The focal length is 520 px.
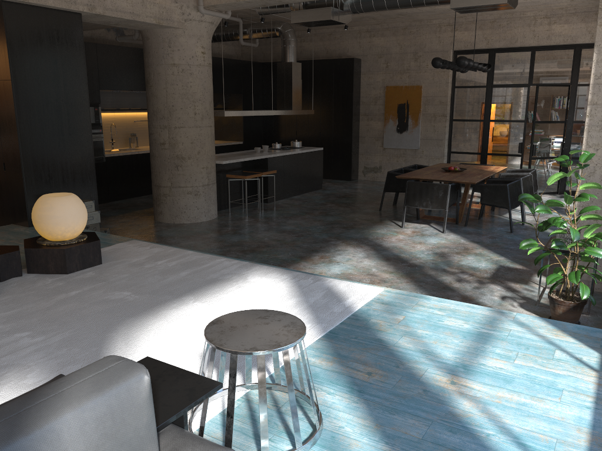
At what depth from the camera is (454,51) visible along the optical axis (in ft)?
39.3

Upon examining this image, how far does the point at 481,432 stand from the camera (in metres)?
2.36

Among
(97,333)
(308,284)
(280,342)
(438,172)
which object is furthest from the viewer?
(438,172)

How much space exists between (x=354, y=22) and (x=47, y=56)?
791cm

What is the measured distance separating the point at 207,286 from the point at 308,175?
749cm

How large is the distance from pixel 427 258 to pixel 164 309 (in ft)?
12.7

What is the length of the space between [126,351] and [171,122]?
5.68 m

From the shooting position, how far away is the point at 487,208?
9796 millimetres

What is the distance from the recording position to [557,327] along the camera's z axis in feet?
11.4

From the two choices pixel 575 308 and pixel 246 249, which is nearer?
pixel 575 308

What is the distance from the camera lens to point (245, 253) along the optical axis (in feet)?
22.3

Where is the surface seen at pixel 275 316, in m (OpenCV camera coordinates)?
(-0.12, 0.43, 2.44)

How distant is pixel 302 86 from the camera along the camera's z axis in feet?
44.4

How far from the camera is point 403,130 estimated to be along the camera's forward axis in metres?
12.7

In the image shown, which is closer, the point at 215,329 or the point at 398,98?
the point at 215,329

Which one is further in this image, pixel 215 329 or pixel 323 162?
pixel 323 162

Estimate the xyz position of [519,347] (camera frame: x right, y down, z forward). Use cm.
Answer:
(133, 75, 318)

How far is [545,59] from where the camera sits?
11059 millimetres

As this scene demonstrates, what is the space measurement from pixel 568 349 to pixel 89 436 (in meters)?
2.83

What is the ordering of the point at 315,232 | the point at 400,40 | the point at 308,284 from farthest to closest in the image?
the point at 400,40 → the point at 315,232 → the point at 308,284

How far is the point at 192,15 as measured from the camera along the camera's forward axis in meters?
7.80

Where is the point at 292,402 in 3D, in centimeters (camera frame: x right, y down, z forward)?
(-4, 74, 217)

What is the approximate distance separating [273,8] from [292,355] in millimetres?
6494
